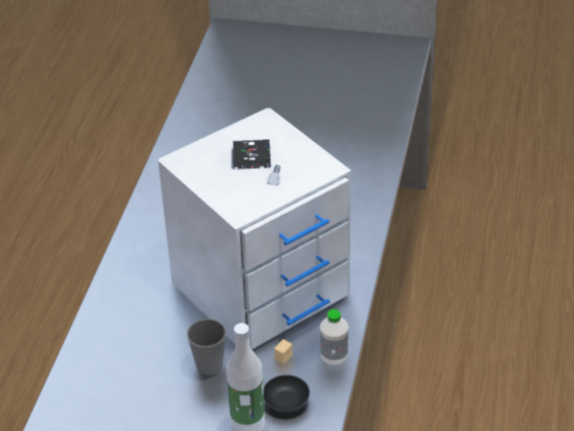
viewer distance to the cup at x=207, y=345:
308cm
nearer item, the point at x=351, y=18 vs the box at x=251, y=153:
the box at x=251, y=153
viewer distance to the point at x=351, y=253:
335cm
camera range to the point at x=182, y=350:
311cm
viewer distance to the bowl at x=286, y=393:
300cm
